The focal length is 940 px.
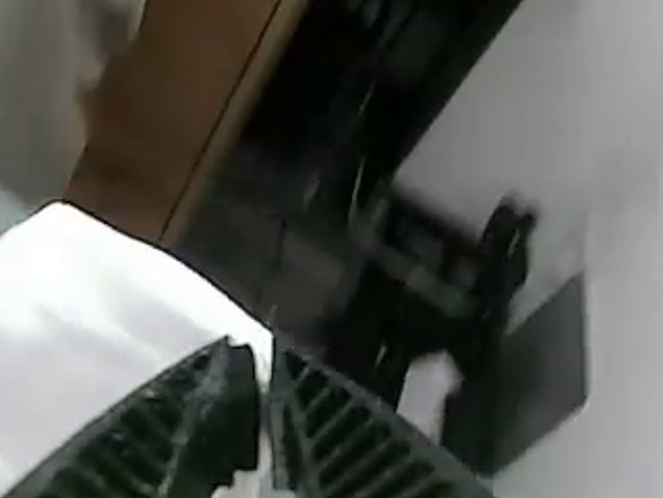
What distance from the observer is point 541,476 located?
40.54 inches

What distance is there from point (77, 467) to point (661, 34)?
47.81 inches

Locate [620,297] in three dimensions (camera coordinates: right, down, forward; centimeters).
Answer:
(31.9, 5.4, 105.9)

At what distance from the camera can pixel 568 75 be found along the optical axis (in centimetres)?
131.2

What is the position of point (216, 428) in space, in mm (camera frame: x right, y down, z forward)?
(-15, 24, 123)

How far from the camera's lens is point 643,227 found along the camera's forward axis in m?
1.08

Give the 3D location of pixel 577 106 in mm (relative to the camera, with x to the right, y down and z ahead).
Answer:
(330, -191, 1291)

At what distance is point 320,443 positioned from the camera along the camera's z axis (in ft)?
0.37

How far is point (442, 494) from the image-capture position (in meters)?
0.10

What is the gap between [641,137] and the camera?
1173 mm

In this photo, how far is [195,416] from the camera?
0.12 meters

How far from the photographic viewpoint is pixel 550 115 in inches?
52.21

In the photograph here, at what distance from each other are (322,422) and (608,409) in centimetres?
92.1

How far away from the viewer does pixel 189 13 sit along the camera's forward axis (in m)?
0.93

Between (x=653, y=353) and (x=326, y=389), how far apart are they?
902 millimetres
